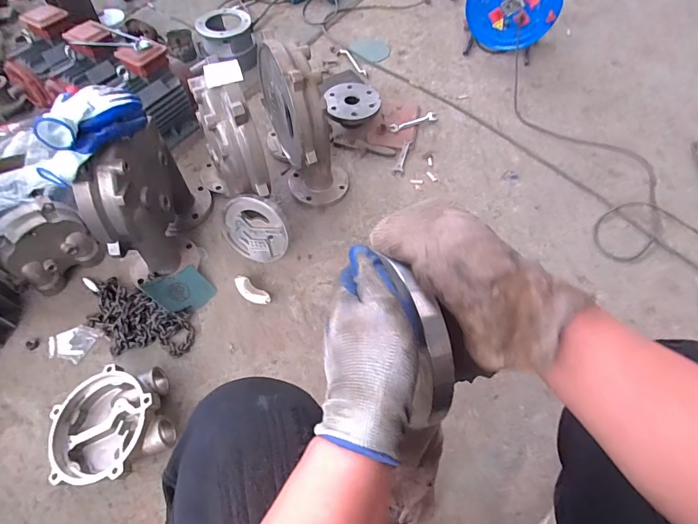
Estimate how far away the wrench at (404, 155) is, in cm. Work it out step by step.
Edge pixels: (407, 141), (397, 174)
True size across the line of sight ≈ 10.6 cm
Apparent size = √((407 - 397)² + (174 - 141)²) = 34 px
Focal length ≈ 400 px
Distance = focal length × true size / apparent size = 400 × 10.6 / 34 = 124.7 cm
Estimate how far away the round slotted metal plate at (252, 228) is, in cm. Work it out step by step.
Edge pixels: (256, 195), (256, 261)
True size across the line of sight ≈ 16.4 cm
Apparent size = 261 - 195 = 66 px
Distance = focal length × true size / apparent size = 400 × 16.4 / 66 = 99.4 cm
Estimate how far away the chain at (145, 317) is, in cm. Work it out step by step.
Edge pixels: (86, 322), (191, 322)
True size across the line of sight ≈ 24.5 cm
Apparent size = 191 - 86 = 105 px
Distance = focal length × true size / apparent size = 400 × 24.5 / 105 = 93.3 cm
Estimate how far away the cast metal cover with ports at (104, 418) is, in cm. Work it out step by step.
Edge pixels: (48, 433), (177, 433)
True size across the line of sight ≈ 25.3 cm
Apparent size = 177 - 48 = 129 px
Distance = focal length × true size / apparent size = 400 × 25.3 / 129 = 78.4 cm
